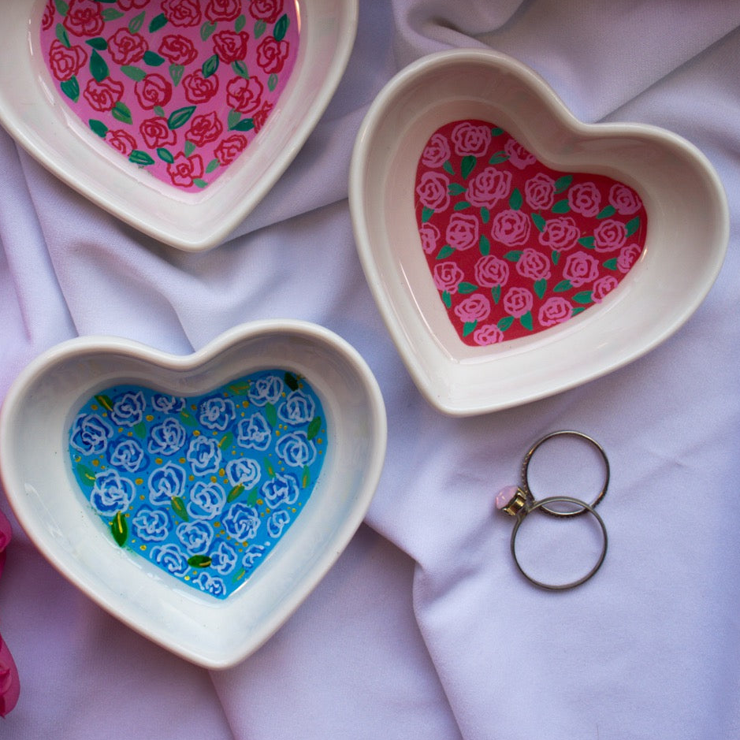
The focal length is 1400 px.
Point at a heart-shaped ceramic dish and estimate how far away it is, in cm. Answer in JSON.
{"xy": [206, 460], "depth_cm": 30.4}
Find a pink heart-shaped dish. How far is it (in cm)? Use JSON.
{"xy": [167, 51], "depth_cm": 30.3}
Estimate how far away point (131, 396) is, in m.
0.30
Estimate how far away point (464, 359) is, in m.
0.31
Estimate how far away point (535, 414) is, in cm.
30.8
